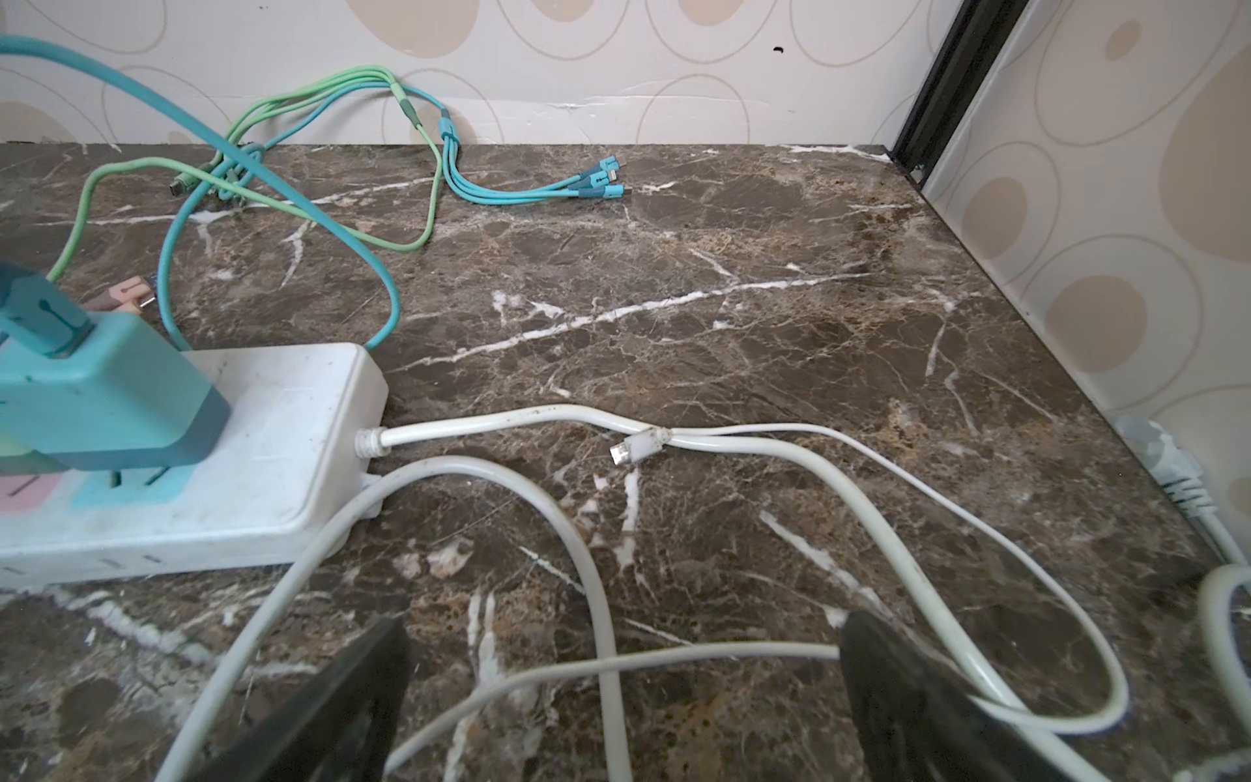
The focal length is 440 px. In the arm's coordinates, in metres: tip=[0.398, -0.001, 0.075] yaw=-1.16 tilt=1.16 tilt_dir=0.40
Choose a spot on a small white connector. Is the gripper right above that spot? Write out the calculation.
Small white connector: pixel (626, 449)
Where the gripper would land: (618, 681)
Offset right in the picture ≈ 0.003 m
Offset up in the picture ≈ 0.080 m
Picture right, in the arm's axes = (cos(yaw), sin(yaw)) = (cos(-1.16), sin(-1.16)) = (0.399, -0.917)
Picture up, in the arm's axes = (-sin(yaw), cos(yaw)) = (0.917, 0.399)
Move = offset right * picture right + offset up * picture up = 0.003 * (0.399, -0.917) + 0.080 * (0.917, 0.399) = (0.075, 0.029) m
Target = tip + move = (0.398, -0.001) + (0.075, 0.029) = (0.473, 0.028) m
Distance to move = sqrt(0.075^2 + 0.029^2) = 0.080 m
Lined up (within 0.02 m)? 0.080 >= 0.02, so no
